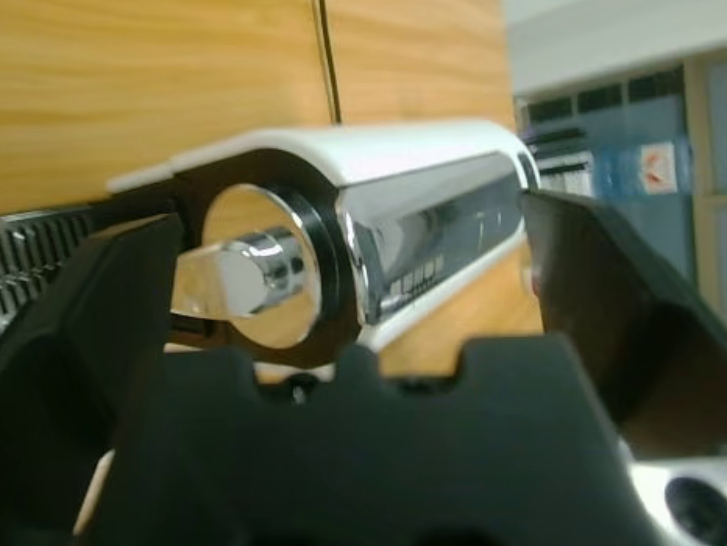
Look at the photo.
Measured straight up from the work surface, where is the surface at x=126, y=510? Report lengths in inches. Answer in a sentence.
Its height is 10.2 inches.
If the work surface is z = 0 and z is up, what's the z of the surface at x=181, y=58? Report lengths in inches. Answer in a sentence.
It's 0.0 inches up.
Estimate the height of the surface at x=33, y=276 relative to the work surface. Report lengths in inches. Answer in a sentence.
Its height is 1.0 inches.
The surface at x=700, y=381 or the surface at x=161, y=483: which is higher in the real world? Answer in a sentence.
It's the surface at x=700, y=381.
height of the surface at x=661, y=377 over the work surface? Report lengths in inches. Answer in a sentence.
Its height is 11.7 inches.
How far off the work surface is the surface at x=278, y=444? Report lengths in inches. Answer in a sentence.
It's 10.6 inches up.
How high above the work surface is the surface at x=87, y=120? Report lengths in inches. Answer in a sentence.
Its height is 0.0 inches.
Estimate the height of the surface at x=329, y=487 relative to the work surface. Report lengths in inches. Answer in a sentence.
Its height is 10.8 inches.
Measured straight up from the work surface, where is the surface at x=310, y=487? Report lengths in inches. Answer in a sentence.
Its height is 10.8 inches.
